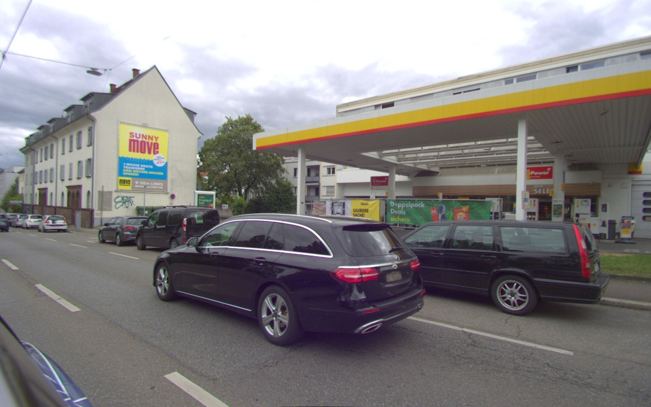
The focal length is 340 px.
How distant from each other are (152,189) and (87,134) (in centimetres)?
804

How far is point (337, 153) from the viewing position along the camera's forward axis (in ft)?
70.9

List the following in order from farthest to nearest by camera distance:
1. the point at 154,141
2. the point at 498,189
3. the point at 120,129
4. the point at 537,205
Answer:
the point at 154,141, the point at 120,129, the point at 498,189, the point at 537,205

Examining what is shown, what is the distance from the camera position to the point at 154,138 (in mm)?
36222

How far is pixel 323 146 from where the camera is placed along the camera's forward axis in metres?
19.4

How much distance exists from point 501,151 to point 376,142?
25.9 feet

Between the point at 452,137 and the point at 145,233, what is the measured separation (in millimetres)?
14188

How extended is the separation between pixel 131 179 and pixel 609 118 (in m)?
37.2

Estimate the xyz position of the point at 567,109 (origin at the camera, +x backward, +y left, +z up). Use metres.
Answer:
(-11.24, -8.20, 2.99)

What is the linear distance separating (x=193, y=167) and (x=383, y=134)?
29.8 m

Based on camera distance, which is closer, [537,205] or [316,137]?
[316,137]

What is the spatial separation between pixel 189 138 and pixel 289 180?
53.4ft

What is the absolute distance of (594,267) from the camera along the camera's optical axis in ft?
15.1

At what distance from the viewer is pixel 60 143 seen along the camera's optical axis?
4190 cm

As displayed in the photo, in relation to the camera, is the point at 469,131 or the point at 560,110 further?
the point at 469,131

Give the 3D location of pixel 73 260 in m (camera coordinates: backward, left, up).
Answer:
(-9.95, 7.27, -1.67)

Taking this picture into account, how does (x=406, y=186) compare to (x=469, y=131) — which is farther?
(x=406, y=186)

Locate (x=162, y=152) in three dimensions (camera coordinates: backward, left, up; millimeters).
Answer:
(-36860, 17238, 5273)

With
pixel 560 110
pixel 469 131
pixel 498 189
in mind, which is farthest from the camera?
pixel 498 189

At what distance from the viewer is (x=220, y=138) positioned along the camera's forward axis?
41597mm

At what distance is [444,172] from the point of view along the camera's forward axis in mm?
29247

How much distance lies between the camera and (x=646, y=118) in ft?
38.4

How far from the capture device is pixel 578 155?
19.6m
